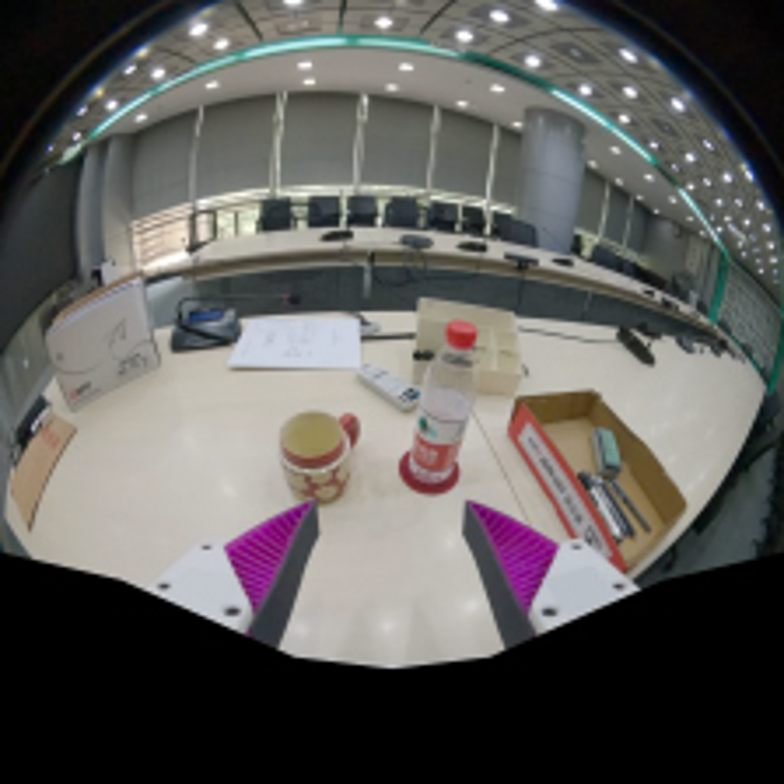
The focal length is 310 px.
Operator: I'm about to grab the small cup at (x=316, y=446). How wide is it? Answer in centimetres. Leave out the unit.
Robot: 8
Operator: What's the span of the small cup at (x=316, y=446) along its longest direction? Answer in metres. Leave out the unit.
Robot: 0.11
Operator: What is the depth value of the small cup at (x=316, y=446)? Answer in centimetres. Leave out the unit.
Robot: 34
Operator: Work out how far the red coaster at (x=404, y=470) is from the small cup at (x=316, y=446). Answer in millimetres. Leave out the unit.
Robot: 149
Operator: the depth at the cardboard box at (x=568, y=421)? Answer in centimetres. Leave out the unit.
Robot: 55
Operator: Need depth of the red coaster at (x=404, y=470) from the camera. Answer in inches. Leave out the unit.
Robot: 17
